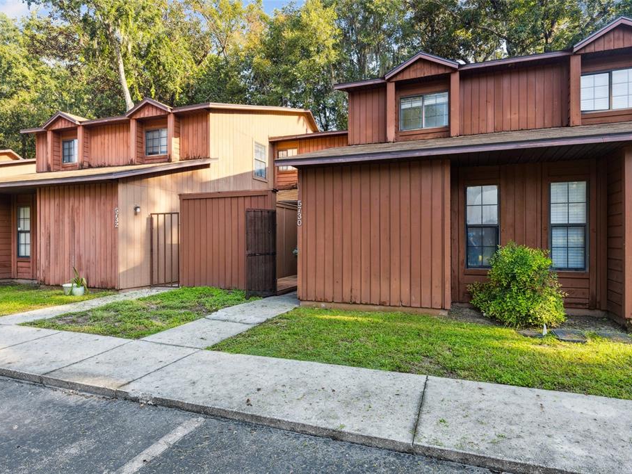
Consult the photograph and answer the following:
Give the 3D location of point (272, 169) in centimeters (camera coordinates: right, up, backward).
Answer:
(-186, 293, -1519)

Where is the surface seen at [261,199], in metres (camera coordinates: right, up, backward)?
(-1.45, 1.02, -9.39)

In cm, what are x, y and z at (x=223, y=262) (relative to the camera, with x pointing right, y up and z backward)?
(-253, -70, -964)

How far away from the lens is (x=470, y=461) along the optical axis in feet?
7.85

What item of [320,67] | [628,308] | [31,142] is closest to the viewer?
[628,308]

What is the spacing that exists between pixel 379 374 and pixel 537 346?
98.8 inches

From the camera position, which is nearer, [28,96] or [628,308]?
[628,308]

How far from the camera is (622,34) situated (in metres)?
6.65

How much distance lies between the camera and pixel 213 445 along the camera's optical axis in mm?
2715

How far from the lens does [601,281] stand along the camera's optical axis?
639 centimetres

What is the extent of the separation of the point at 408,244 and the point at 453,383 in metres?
3.38

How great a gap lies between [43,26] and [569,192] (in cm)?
2856

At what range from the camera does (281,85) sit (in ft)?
74.5

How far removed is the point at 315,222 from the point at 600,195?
5.53m

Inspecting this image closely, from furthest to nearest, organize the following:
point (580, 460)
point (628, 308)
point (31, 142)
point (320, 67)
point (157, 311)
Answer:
point (31, 142) > point (320, 67) > point (157, 311) > point (628, 308) > point (580, 460)

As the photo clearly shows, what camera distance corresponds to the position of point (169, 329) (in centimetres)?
581

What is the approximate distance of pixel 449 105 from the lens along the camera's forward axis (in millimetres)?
8070

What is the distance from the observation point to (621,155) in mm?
5610

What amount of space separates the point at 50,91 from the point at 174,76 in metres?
10.4

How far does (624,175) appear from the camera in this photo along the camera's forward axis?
18.1 ft

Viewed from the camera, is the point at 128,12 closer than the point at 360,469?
No

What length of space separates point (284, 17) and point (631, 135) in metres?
22.6

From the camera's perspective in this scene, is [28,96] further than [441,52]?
Yes
